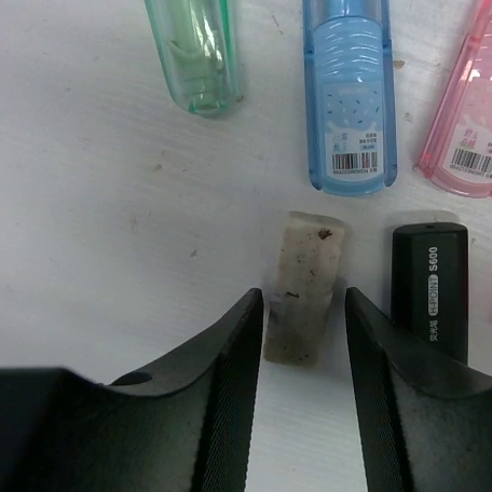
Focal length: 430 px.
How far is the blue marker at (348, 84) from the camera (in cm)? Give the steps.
Physical span ~ 2.5 cm
Edge pixels: (305, 86), (393, 82)
Apparent span = sqrt((393 - 305)**2 + (86 - 82)**2) = 88 px
Distance = focal length * physical span / apparent span = 430 * 2.5 / 88 = 12.2 cm
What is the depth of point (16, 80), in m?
0.136
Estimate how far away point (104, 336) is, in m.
0.166
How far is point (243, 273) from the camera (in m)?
0.153
